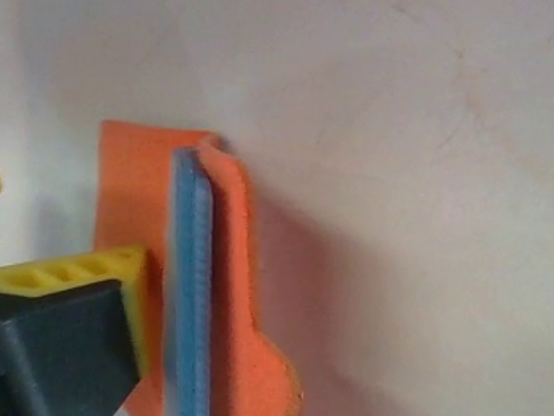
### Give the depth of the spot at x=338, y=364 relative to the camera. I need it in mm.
About 144mm

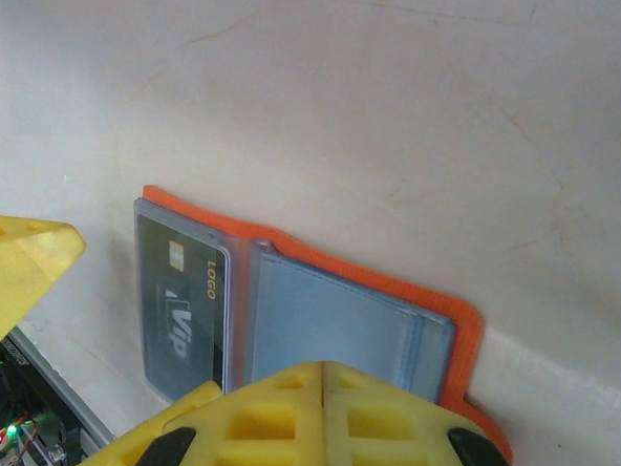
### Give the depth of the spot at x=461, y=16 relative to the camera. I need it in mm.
About 93mm

